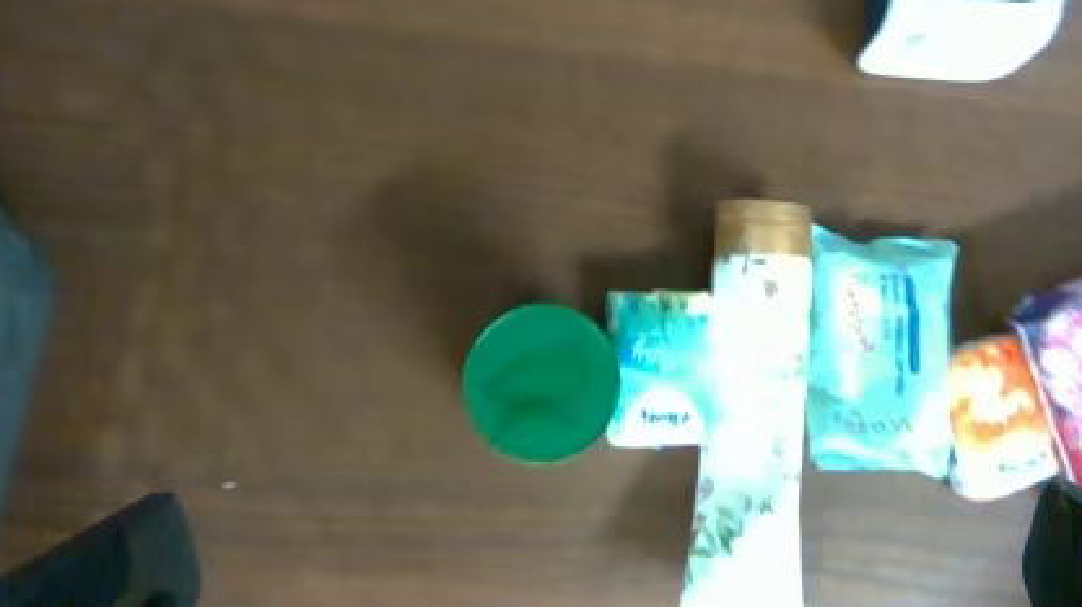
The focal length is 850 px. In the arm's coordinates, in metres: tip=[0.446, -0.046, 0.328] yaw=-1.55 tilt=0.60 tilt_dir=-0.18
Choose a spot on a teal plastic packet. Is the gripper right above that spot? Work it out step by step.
Teal plastic packet: pixel (878, 405)
Going straight down, the gripper lands at: (533, 398)
Error right in the image ≈ 0.172 m
Error up in the image ≈ -0.008 m
Image right, in the arm's axes = (cos(yaw), sin(yaw)) = (cos(-1.55), sin(-1.55)) = (0.021, -1.000)
Image up, in the arm's axes = (-sin(yaw), cos(yaw)) = (1.000, 0.021)
Move = error right × image right + error up × image up = 0.172 × (0.021, -1.000) + (-0.008) × (1.000, 0.021) = (-0.004, -0.172) m
Goal = tip + move = (0.446, -0.046) + (-0.004, -0.172) = (0.442, -0.218) m
Length of the move = √((-0.004)² + (-0.172)²) = 0.172 m
Lined up (within 0.02 m)? 0.172 ≥ 0.02, so no
